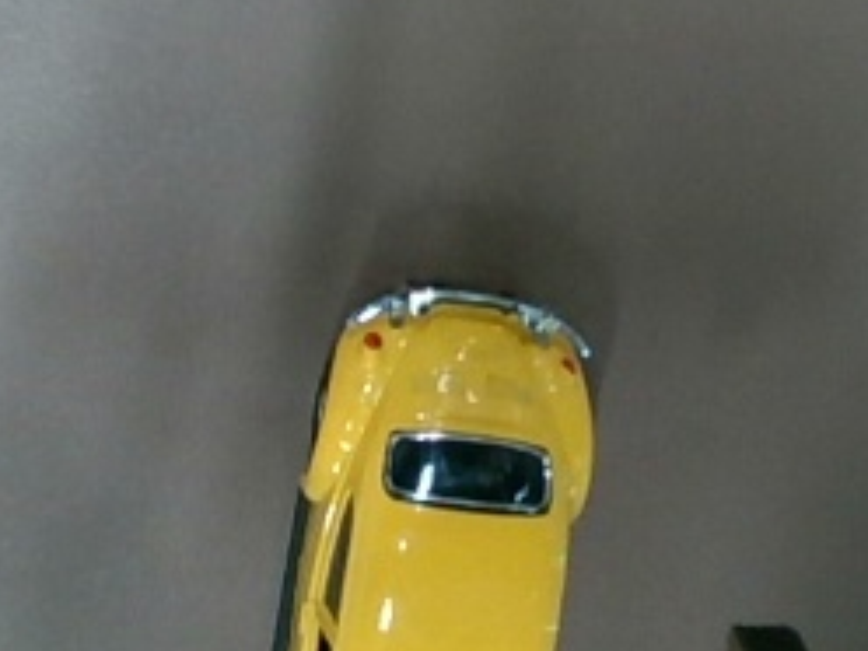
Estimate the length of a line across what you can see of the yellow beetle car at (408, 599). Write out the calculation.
Physical size ≈ 4.4 cm
Opposite edges: (286, 576), (558, 628)
Size in pixels = √((558 - 286)² + (628 - 576)²) = 277 px
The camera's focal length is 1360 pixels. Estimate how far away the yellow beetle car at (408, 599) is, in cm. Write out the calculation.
Distance from the camera = focal length × physical size / size in pixels = 1360 × 4.4 / 277 = 21.6 cm
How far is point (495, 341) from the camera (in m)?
0.213
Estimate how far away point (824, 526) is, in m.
0.247
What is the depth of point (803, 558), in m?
0.247
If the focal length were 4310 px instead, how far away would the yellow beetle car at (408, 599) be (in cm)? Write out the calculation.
Distance from the camera = focal length × physical size / size in pixels = 4310 × 4.4 / 277 = 68.5 cm
